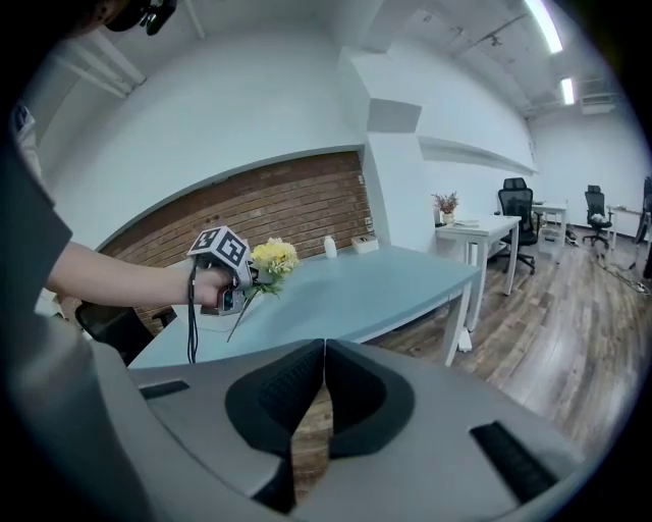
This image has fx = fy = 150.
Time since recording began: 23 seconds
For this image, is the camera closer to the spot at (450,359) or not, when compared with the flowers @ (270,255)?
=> no
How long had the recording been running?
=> 23 seconds
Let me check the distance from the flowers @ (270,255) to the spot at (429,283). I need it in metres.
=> I get 0.432 m.
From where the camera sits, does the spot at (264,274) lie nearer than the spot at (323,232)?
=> yes
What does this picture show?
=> In an office with white walls and a wood-look floor, a hand holds a device with a black-and-white marker cube beside yellow flowers over a light blue table, with gripper jaws in the foreground.
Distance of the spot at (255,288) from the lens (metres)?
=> Its depth is about 0.307 m.
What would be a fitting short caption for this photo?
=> Yellow flowers over an office table
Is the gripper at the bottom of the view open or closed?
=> Nearly closed
